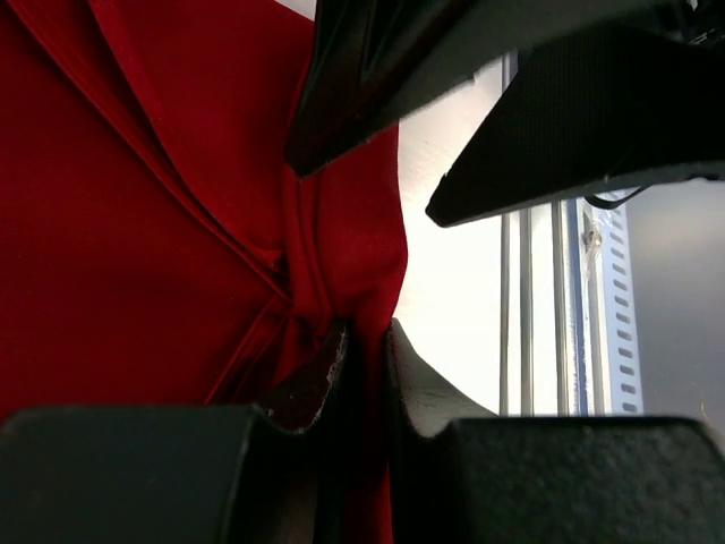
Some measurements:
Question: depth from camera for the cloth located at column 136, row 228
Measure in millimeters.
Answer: 127 mm or so.

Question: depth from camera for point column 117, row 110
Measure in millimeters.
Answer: 126 mm or so.

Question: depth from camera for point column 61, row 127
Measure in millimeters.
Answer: 119 mm or so.

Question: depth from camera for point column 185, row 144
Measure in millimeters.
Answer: 136 mm or so.

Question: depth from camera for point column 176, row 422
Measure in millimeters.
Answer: 34 mm or so.

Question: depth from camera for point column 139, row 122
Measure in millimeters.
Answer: 129 mm or so.

